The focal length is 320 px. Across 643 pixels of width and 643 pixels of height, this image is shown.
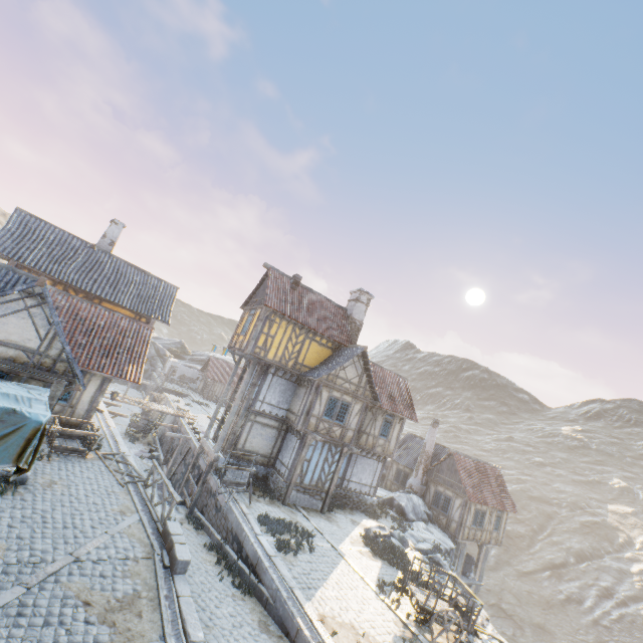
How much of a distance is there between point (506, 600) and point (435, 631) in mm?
35714

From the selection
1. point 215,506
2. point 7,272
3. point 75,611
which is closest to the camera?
point 75,611

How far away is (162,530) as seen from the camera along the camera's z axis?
34.9 feet

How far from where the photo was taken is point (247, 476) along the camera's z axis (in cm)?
1728

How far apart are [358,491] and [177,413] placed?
56.2 ft

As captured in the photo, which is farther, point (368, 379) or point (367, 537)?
point (368, 379)

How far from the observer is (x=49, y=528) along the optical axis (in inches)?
359

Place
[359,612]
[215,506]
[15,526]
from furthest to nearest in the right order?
[215,506] → [359,612] → [15,526]

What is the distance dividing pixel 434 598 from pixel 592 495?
70.4 m

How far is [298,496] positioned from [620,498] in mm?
74266

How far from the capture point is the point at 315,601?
10.5m

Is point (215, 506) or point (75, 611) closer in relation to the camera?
point (75, 611)

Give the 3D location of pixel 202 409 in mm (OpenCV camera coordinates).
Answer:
(-13864, 10237, 37438)

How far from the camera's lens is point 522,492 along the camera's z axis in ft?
188

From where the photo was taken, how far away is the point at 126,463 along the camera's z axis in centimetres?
1480

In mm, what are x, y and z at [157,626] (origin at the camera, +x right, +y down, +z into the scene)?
(-3786, 7028, 7410)

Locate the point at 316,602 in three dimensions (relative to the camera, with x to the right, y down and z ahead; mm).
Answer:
(-148, 9171, 10500)

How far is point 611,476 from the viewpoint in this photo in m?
67.3

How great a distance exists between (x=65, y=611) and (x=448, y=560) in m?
20.4

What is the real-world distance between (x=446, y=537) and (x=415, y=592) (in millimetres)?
14729

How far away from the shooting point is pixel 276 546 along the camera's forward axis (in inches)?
502

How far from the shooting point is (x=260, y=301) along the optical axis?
68.5 ft

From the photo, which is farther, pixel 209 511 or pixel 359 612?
pixel 209 511
